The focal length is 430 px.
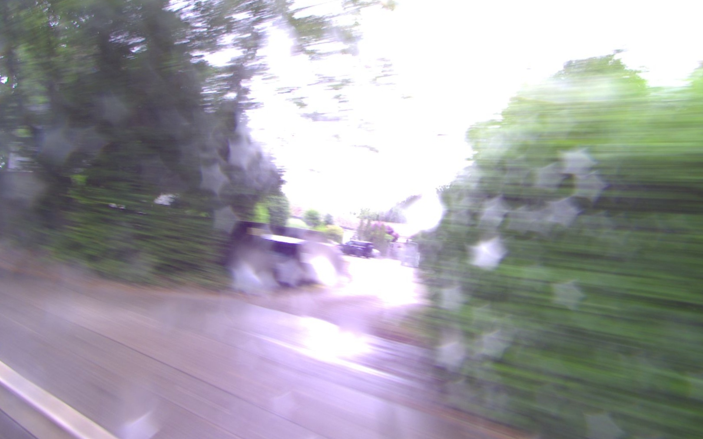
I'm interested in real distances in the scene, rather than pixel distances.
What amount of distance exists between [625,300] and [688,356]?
470 millimetres

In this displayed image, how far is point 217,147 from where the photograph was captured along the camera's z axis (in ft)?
30.7

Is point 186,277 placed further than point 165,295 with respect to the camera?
Yes

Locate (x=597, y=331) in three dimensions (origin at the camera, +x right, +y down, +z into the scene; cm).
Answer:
(173, 76, 294)

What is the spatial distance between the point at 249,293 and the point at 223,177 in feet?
9.19

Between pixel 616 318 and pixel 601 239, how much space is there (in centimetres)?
55

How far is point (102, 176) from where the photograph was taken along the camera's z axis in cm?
907

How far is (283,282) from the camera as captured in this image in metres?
14.2

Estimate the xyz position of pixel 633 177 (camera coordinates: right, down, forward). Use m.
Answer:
(1.96, -0.28, 2.94)

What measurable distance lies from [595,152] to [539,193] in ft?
1.67

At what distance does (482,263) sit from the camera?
3966 millimetres

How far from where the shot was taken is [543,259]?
135 inches

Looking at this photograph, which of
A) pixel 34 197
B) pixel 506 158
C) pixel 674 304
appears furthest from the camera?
pixel 34 197

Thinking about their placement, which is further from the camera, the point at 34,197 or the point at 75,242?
the point at 34,197

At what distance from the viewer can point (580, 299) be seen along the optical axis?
10.1ft

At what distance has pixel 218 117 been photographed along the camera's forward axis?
407 inches

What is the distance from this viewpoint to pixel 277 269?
1312cm

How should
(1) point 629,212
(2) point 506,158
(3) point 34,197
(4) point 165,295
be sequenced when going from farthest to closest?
(3) point 34,197 > (4) point 165,295 > (2) point 506,158 > (1) point 629,212

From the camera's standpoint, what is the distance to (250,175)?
34.9ft

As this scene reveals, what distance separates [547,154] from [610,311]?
1267 millimetres

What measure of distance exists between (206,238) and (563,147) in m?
8.45

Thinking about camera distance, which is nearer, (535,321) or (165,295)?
(535,321)

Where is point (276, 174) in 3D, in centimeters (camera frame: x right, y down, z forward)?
(-189, -109, 1093)
